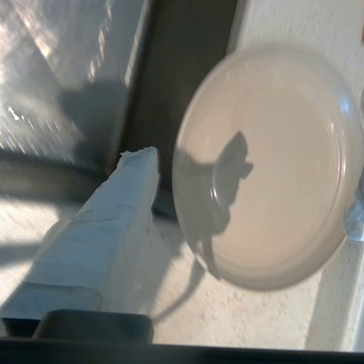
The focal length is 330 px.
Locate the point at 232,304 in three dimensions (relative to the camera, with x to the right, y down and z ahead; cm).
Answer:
(4.4, 10.5, 27.7)

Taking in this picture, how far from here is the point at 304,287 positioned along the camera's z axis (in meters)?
0.313

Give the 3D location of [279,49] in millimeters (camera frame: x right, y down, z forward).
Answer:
(80, -109, 258)

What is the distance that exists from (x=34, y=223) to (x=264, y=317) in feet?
0.681

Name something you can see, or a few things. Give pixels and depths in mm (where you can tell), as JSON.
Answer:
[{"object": "tabletop", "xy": [247, 323], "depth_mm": 283}, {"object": "cream-white dish", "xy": [269, 166]}]

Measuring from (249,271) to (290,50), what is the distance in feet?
0.607

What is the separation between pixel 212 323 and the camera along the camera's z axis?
26.9 centimetres

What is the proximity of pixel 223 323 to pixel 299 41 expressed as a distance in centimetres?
25.2

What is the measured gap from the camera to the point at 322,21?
0.279 metres

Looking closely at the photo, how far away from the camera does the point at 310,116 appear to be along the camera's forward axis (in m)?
0.274

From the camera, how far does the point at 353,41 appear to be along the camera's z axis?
30.0 cm

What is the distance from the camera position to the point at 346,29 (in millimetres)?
293

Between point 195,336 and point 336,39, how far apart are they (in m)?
0.294

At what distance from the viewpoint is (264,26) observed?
256mm

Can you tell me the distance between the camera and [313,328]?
1.041 ft
